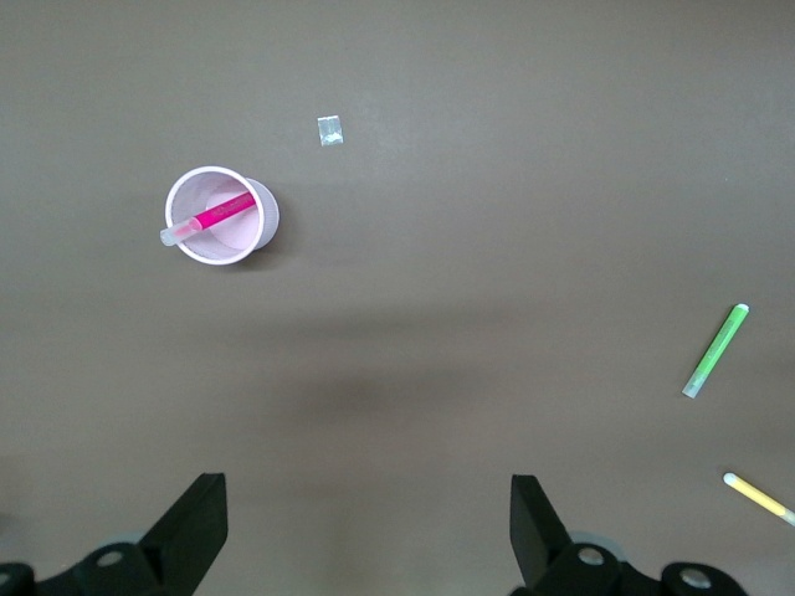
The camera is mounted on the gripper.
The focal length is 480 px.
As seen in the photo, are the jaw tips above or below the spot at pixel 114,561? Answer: Above.
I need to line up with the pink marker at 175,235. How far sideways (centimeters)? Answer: Left: 19.9 cm.
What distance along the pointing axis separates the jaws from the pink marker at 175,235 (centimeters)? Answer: Roughly 29.0 cm.
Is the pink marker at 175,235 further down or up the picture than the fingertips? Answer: Up.
